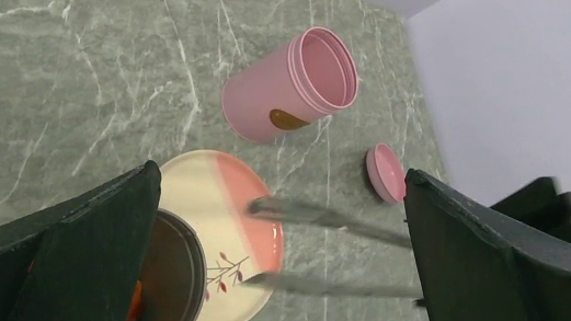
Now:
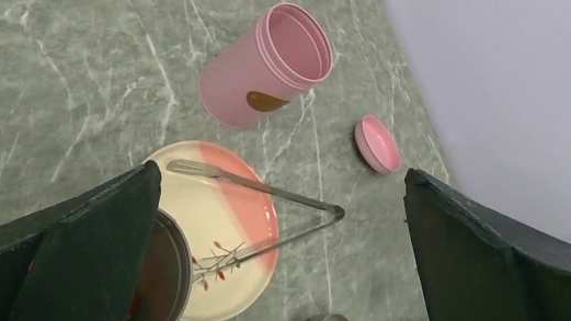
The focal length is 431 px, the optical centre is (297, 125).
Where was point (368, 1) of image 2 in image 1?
[393, 30]
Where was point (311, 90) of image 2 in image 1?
[331, 113]
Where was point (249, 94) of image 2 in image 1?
[272, 111]
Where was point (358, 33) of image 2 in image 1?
[380, 60]
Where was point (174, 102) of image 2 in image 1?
[198, 109]
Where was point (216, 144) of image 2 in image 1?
[232, 155]
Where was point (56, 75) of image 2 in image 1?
[89, 70]
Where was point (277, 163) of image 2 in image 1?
[289, 181]
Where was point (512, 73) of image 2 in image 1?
[526, 119]
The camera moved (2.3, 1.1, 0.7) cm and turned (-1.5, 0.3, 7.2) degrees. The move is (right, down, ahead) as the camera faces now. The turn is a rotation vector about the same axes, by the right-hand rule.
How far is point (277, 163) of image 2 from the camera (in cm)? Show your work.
Same point in image 1: (289, 181)
Lens distortion: small
Corrected for the turn = (289, 181) rotated by (1.5, -0.3, -7.2) degrees = (293, 170)
Disparity in x = 293 - 277 = 16 px
Pixels from centre = 293 - 297 = -4 px
Depth = (focal length × move right - pixels from centre × move ahead) / disparity = (431 × 2.3 - (-4) × 0.7) / 16 = (991.3 - (-2.8)) / 16 = 994.1 / 16 = 62.1 cm
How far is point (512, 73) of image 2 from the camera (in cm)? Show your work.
Same point in image 1: (526, 119)
Lens distortion: small
Corrected for the turn = (526, 119) rotated by (1.5, -0.3, -7.2) degrees = (520, 79)
Disparity in x = 520 - 512 = 8 px, too small to triangulate
Depth by eye ≈ 90.6 cm
